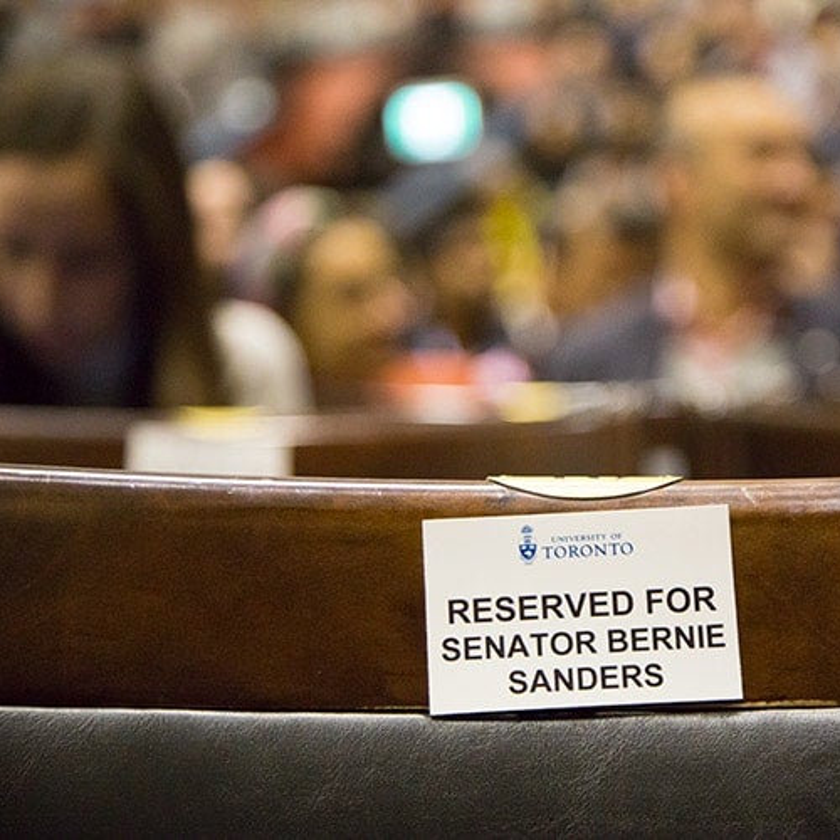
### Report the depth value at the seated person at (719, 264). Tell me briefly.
Depth: 9.2 feet.

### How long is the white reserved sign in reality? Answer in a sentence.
It measures roughly 0.5 feet.

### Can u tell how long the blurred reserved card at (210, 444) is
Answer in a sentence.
I'd put the blurred reserved card at (210, 444) at 0.4 feet.

